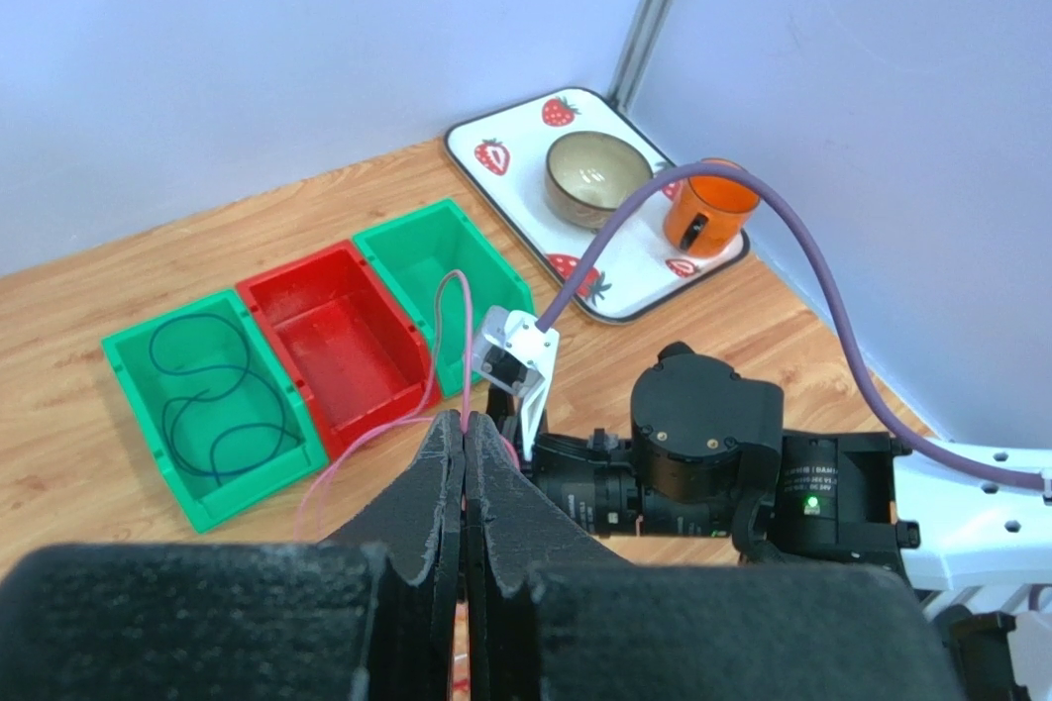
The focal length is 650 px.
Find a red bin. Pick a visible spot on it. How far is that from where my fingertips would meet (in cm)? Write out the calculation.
Where the fingertips would meet: at (465, 432), depth: about 14.9 cm
Red bin: at (340, 346), depth: about 65.9 cm
Forward = object depth - fingertip depth = 65.9 - 14.9 = 51.0 cm
Right of the fingertips: about -13.1 cm
Down from the fingertips: about -2.3 cm
Total distance = sqrt(forward^2 + right^2 + down^2) = sqrt(51.0^2 + (-13.1)^2 + (-2.3)^2) = 52.7 cm
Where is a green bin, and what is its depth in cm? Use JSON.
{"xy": [171, 322], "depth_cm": 56.5}
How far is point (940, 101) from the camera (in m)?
0.634
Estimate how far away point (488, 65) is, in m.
0.801
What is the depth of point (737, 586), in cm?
3.2
